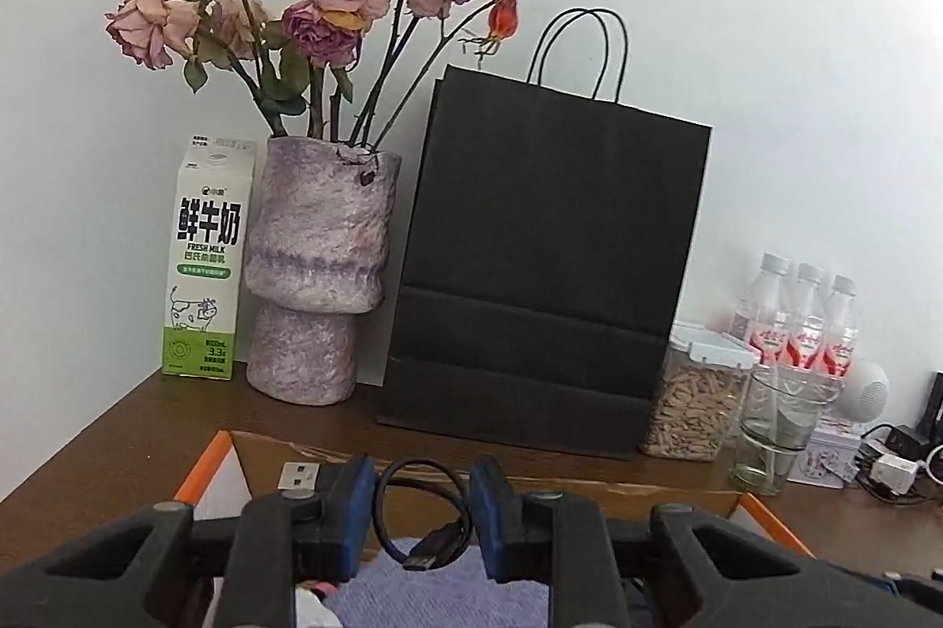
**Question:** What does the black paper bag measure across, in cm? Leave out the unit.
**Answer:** 25.0

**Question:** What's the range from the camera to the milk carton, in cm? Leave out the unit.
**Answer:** 52.7

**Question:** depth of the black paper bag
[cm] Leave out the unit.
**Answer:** 51.3

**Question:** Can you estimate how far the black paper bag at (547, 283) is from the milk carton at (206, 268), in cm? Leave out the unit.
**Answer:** 31.3

